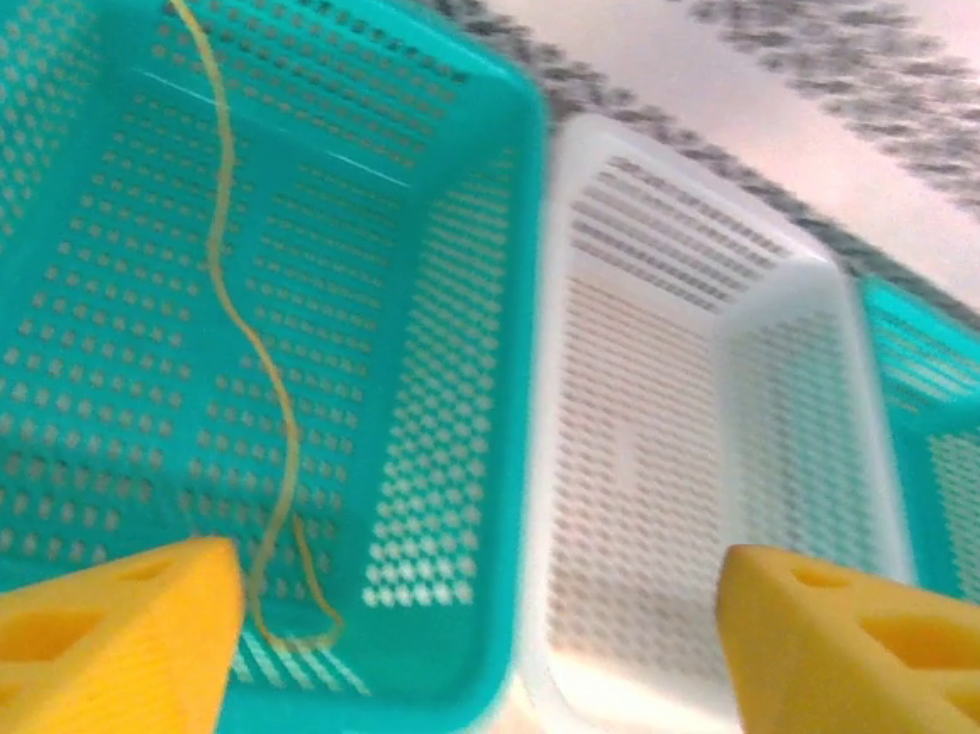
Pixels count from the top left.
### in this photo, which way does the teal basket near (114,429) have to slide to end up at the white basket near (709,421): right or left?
Right

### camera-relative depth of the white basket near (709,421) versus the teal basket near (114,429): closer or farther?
Farther

